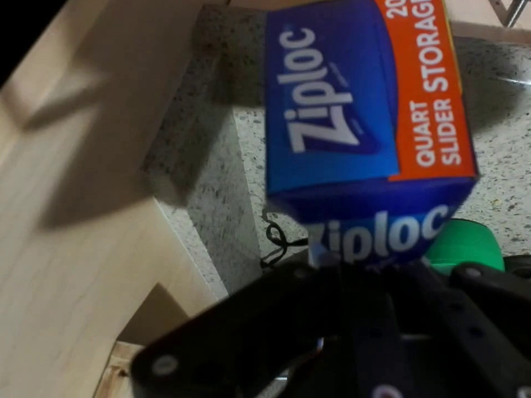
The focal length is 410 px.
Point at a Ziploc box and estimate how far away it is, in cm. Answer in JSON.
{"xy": [374, 173], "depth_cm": 9.4}
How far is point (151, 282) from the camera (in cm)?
27.8
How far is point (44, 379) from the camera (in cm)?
18.4
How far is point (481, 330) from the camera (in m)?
0.09
